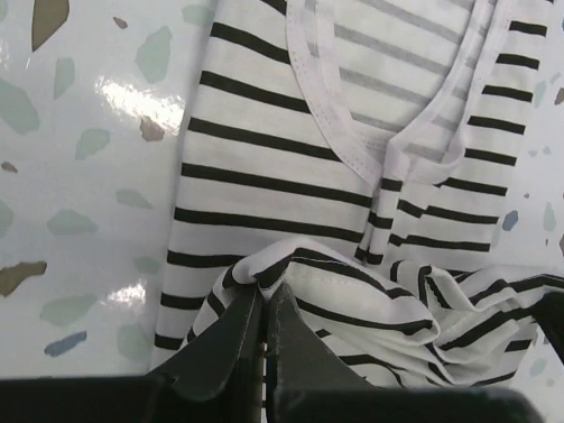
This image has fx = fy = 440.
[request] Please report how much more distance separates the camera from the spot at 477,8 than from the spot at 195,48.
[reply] 2.1 in
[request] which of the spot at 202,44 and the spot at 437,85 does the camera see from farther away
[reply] The spot at 437,85
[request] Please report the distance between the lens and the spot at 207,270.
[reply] 7.6 in
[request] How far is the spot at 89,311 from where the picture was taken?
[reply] 7.1 in
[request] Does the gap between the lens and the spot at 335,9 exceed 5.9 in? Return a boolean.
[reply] True
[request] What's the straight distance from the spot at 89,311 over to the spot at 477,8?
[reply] 9.6 in
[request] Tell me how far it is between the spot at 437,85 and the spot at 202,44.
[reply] 5.0 in
